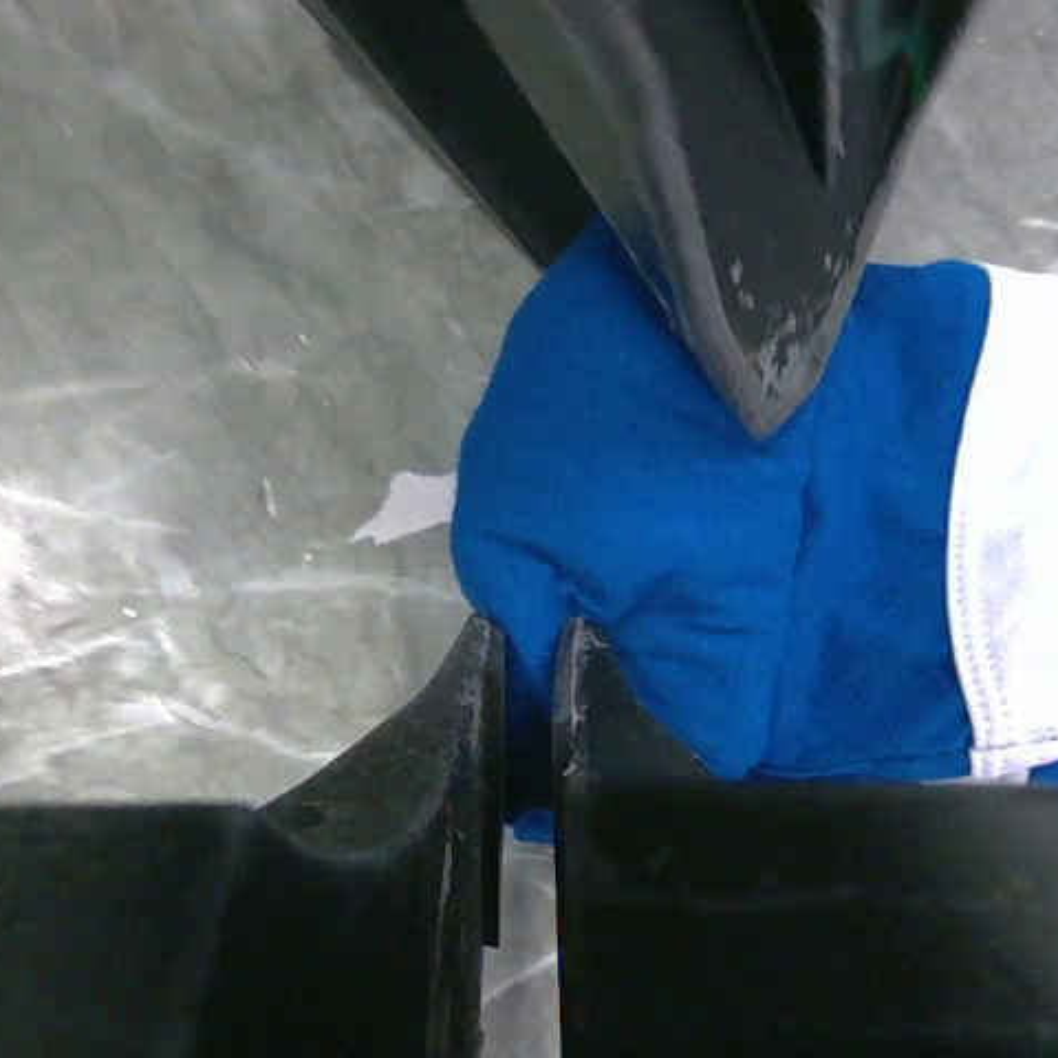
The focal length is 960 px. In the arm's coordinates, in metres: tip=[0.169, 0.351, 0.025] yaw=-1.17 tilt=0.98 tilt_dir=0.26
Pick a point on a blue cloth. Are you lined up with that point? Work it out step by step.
Blue cloth: pixel (743, 549)
Where the gripper would land if lowered straight down: (529, 641)
Gap right in the image ~ 0.026 m
Gap up in the image ~ 0.014 m
Image right, in the arm's axes = (cos(yaw), sin(yaw)) = (cos(-1.17), sin(-1.17)) = (0.390, -0.921)
Image up, in the arm's axes = (-sin(yaw), cos(yaw)) = (0.921, 0.390)
Move = gap right * image right + gap up * image up = 0.026 * (0.390, -0.921) + 0.014 * (0.921, 0.390) = (0.023, -0.018) m
Goal = tip + move = (0.169, 0.351) + (0.023, -0.018) = (0.192, 0.333) m
Distance to move = sqrt(0.023**2 + (-0.018)**2) = 0.029 m
Lined up (within 0.02 m)? 0.029 >= 0.02, so no
